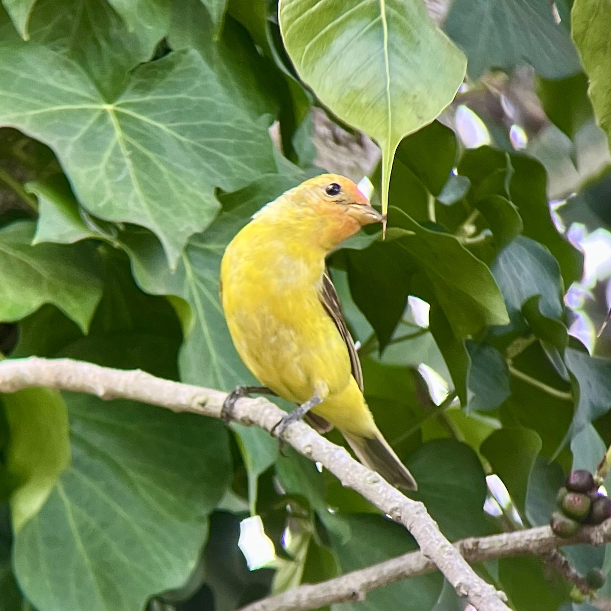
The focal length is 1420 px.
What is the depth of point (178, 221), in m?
0.563
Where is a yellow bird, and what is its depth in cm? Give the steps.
Position in the image: (303, 313)
Endpoints: (279, 198), (389, 482)
Size in pixels = √((389 - 279)² + (482 - 198)²) = 305 px
Actual size ≈ 14.0 cm
Distance = focal length · actual size / size in pixels = 1420 · 14.0 / 305 = 65.2 cm
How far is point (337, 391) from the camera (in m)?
0.667
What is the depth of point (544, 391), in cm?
65.2
